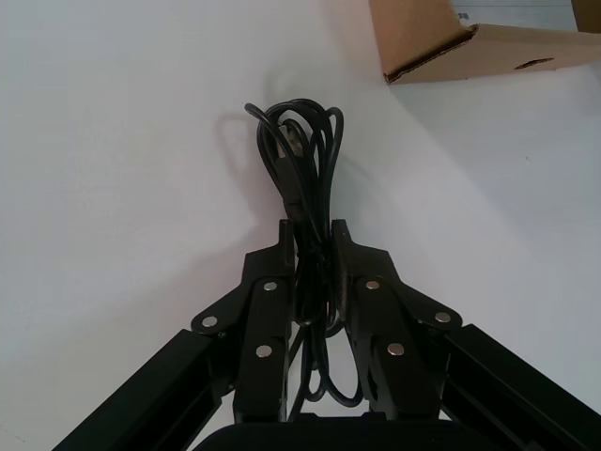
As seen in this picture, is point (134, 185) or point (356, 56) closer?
point (134, 185)

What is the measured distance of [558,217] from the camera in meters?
0.290

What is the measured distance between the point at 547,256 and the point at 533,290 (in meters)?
0.028

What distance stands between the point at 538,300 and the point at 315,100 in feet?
0.653

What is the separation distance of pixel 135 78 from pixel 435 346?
0.481 ft

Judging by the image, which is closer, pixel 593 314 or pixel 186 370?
pixel 186 370

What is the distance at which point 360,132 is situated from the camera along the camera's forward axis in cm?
21.4

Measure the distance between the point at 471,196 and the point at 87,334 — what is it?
8.58 inches

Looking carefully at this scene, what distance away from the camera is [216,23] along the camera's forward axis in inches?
7.06

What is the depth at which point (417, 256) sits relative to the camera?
0.750 ft

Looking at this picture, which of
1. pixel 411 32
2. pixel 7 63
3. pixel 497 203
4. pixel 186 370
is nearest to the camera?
pixel 186 370

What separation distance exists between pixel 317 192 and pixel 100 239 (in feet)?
0.279

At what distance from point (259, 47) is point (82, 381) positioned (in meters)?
0.159

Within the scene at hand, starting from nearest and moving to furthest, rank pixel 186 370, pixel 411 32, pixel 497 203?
pixel 186 370
pixel 411 32
pixel 497 203

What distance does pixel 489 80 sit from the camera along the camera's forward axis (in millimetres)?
264

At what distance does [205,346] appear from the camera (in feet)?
0.294

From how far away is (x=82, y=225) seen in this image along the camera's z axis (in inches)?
5.93

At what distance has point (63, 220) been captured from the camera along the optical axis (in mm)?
148

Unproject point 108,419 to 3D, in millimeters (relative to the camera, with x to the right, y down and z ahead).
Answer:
(-35, 35, 72)

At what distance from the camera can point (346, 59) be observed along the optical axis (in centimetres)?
21.2

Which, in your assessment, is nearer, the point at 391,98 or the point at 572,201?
the point at 391,98

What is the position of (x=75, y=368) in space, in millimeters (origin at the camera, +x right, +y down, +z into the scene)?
(-83, 53, 148)

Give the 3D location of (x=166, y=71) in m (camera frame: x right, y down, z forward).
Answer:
(-0.056, -0.064, 0.168)
